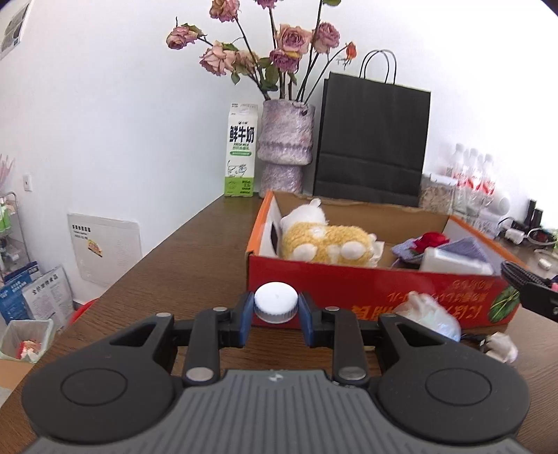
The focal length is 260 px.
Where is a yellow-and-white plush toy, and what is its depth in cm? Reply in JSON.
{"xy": [309, 240], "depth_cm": 27.1}
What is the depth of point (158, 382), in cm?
5.2
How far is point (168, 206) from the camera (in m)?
0.775
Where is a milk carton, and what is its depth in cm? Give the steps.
Location: (243, 117)
Edge pixels: (226, 149), (255, 150)
Span in the image = sqrt((255 - 226)^2 + (150 - 149)^2) = 29 px
True span ≈ 6.8 cm
Depth = focal length * true span / span in the image = 260 * 6.8 / 29 = 61.0 cm
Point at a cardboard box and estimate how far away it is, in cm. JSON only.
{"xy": [370, 292], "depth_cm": 19.5}
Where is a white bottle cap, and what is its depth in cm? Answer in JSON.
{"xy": [276, 300], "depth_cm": 13.3}
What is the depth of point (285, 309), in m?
0.130
